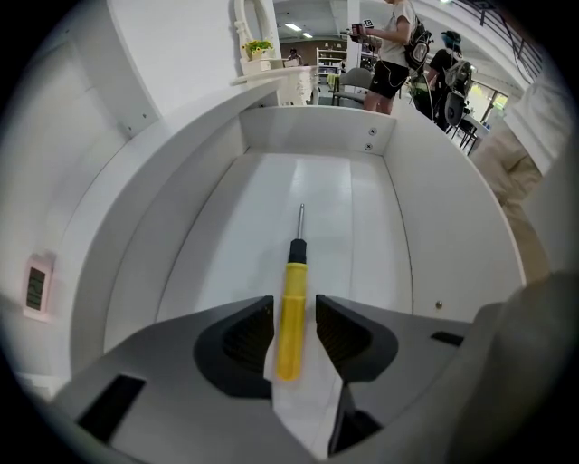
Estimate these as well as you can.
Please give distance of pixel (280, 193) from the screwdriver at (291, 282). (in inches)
around 4.3 in
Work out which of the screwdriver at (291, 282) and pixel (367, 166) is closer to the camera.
the screwdriver at (291, 282)
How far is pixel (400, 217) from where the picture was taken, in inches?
around 6.0 in
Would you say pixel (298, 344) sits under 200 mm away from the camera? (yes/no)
yes
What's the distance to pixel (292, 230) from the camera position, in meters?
around 0.143 m
